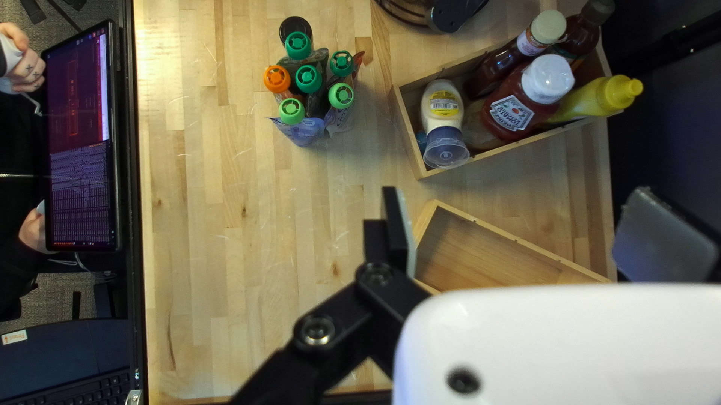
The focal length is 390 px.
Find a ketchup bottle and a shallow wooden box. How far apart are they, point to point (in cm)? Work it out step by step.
Ketchup bottle: pixel (519, 106), depth ≈ 50.0 cm
Shallow wooden box: pixel (474, 256), depth ≈ 63.4 cm
Difference in the image plane ≈ 21.2 cm
Depth difference = 63.4 - 50.0 = 13.4 cm
Total distance = √(difference in the image plane² + depth difference²) = √(21.2² + 13.4²) = 25.1 cm
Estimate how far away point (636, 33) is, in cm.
77.6
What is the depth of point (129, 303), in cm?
62.9
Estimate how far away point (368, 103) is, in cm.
64.2
